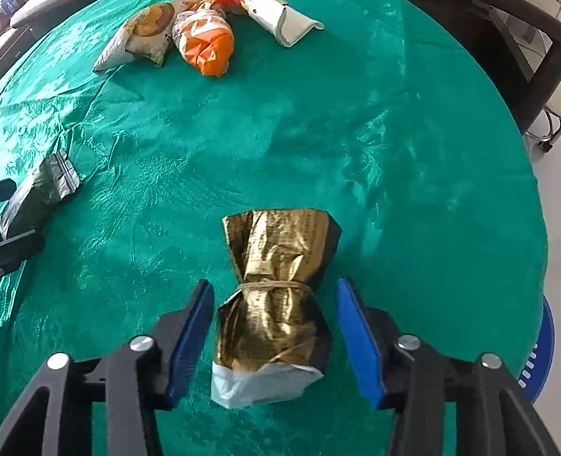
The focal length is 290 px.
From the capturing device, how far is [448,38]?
0.21m

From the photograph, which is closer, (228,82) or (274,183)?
(274,183)

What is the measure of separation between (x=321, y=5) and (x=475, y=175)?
0.22 m

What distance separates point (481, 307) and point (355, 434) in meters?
0.10

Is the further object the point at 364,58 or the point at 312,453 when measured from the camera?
the point at 364,58

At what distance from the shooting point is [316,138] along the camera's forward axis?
0.17 meters

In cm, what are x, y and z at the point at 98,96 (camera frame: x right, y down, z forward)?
(-15.8, -11.3, 19.9)

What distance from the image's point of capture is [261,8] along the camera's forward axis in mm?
173

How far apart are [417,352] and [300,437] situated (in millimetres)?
86

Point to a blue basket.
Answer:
[543,354]

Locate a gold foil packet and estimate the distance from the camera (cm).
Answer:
(279, 297), 10.8 cm

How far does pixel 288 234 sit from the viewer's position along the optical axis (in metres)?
0.12

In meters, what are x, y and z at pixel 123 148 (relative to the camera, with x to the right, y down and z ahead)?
(-0.109, -0.055, 0.177)

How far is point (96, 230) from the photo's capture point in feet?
0.51

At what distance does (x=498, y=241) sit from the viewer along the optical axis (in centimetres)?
14.5

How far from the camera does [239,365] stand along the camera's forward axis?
99 millimetres

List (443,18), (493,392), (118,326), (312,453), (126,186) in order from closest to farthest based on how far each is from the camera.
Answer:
(493,392) → (312,453) → (118,326) → (126,186) → (443,18)

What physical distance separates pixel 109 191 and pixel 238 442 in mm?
166

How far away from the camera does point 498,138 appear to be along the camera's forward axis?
17.1cm
